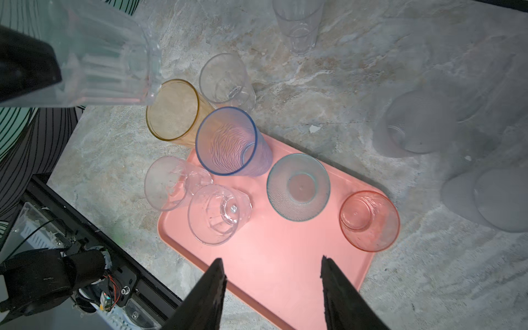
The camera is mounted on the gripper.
In the gripper's forward direction, the gap from the tips to the tray at pixel 285,271 measures 15.3 cm.
Lining my fingers up with the tray at pixel 285,271 takes a sideways move of 2.9 cm right.
